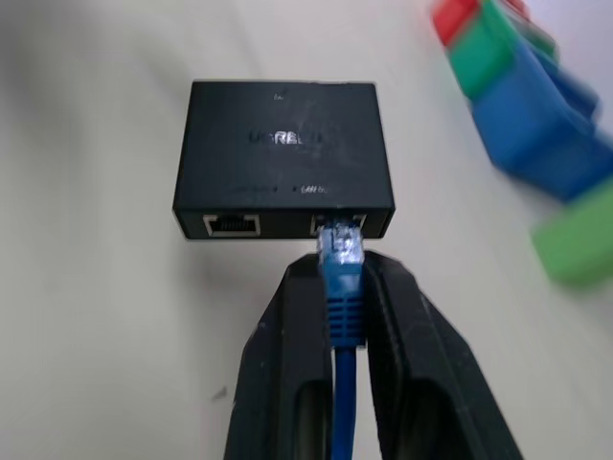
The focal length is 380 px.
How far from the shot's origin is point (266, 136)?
10.5 cm

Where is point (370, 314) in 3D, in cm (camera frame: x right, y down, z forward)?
(1.5, 1.8, 8.1)

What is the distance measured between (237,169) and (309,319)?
1.94 inches

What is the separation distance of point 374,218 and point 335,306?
0.093ft

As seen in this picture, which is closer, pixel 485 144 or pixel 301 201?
pixel 301 201

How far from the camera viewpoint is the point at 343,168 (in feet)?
0.336

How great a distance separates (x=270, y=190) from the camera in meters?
0.097

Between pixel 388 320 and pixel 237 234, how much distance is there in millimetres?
52

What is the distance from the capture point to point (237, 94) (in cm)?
11.3

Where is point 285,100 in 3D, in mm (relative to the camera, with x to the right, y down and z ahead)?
(-5, -39, 113)

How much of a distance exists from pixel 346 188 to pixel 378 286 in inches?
1.26

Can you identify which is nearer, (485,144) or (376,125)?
(376,125)

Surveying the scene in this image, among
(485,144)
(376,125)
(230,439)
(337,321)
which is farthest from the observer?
(485,144)

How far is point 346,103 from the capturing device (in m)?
0.115

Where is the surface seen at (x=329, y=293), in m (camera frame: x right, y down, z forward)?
(0.006, 0.015, 0.086)

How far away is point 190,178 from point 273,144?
0.080 ft

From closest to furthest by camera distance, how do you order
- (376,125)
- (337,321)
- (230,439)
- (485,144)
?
(230,439) → (337,321) → (376,125) → (485,144)

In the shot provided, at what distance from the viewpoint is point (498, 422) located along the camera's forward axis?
0.056m

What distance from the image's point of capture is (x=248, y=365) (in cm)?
6.3

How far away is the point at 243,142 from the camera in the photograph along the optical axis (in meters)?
0.104

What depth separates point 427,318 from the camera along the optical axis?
67 mm

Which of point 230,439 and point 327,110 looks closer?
point 230,439

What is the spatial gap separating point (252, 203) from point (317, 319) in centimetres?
3.9
